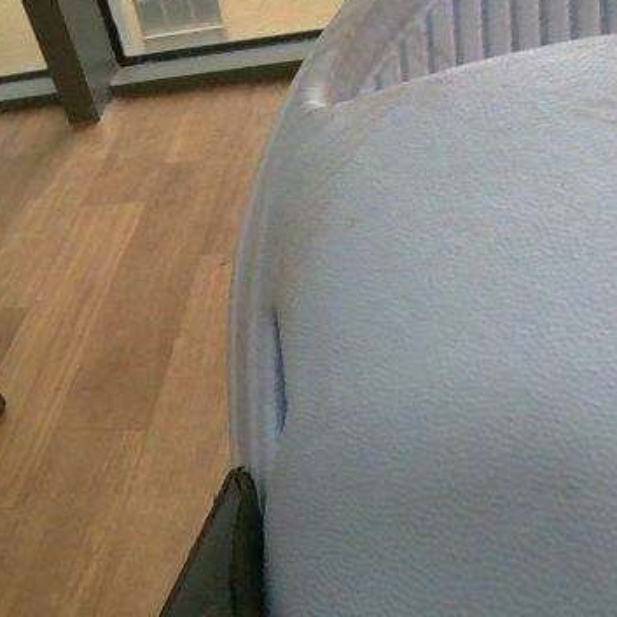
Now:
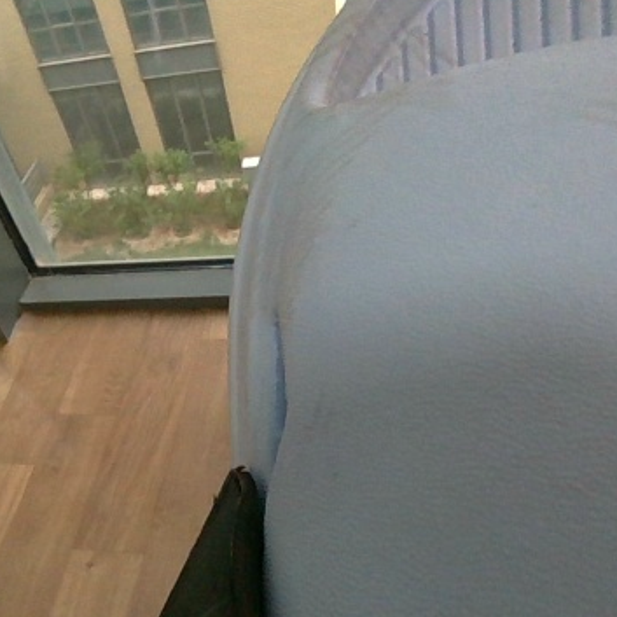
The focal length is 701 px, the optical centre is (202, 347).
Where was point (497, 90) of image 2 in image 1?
on the gripper
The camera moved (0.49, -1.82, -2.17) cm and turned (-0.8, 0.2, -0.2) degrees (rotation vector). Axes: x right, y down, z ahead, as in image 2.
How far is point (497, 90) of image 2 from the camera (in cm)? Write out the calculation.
Match in image 1: it moves with the camera, so can't triangulate
Depth by eye ≈ 9.9 cm
